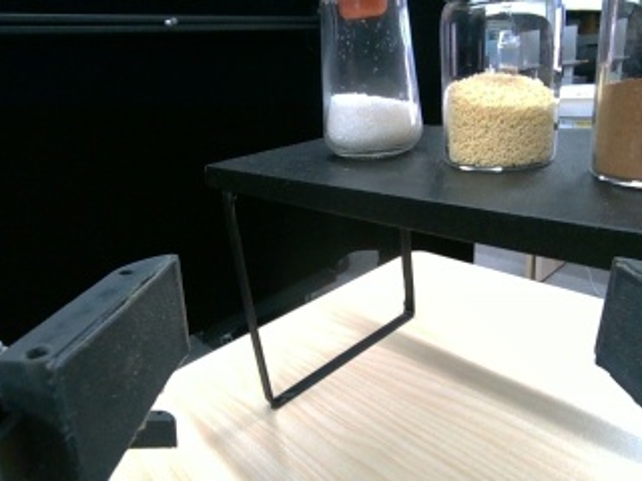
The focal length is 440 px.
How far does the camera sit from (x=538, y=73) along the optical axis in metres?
0.202

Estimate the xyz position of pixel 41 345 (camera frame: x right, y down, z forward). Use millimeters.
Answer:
(-38, 14, 62)

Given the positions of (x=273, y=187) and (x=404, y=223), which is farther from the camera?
(x=273, y=187)

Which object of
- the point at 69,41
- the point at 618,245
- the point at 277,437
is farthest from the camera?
the point at 69,41

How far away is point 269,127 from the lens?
54.58 inches

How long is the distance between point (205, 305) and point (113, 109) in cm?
63.6

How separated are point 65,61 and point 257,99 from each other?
50.8 centimetres

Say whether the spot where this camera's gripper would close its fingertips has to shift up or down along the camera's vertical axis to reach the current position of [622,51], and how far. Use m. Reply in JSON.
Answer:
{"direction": "up", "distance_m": 0.082}

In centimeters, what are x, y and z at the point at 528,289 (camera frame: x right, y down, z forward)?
(25.9, 6.1, 52.5)

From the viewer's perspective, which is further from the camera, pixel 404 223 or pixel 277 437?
pixel 277 437

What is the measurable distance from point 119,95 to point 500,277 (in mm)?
1013

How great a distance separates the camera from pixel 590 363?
0.387m

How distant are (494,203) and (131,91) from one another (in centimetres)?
116.4

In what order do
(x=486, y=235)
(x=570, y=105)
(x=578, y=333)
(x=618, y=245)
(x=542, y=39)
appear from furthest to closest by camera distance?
(x=570, y=105)
(x=578, y=333)
(x=542, y=39)
(x=486, y=235)
(x=618, y=245)

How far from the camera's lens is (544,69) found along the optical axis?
0.203 meters

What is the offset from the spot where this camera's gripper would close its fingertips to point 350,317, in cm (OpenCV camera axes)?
(2.0, 8.4, 40.7)

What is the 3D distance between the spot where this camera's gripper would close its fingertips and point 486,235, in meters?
0.078

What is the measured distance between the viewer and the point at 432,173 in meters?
0.231

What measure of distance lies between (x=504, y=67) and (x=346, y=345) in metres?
0.336

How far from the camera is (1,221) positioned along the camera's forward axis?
3.400 feet

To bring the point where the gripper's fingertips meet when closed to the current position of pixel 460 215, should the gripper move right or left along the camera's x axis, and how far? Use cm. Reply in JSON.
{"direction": "right", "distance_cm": 4.2}

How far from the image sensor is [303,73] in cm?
143.3

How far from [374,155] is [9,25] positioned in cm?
103.8

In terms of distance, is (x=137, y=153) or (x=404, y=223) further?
(x=137, y=153)

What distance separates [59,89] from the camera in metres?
1.038

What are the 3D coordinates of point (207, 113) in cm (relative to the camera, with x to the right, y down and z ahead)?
(-32.1, -36.4, 126.4)

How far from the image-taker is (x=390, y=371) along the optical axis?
16.44 inches
